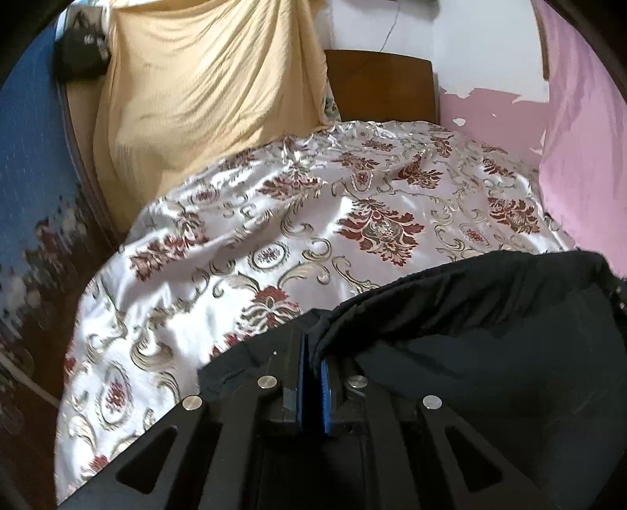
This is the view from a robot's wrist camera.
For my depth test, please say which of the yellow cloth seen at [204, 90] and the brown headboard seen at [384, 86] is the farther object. The brown headboard.
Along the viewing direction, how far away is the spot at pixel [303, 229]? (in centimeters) 41.5 centimeters.
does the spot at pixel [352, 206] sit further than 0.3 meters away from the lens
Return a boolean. True
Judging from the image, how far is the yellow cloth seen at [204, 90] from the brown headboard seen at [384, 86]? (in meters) 1.011 meters.
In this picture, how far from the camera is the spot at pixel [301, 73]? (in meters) 0.960 meters.
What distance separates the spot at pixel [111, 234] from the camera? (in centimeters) 84.8 centimeters.
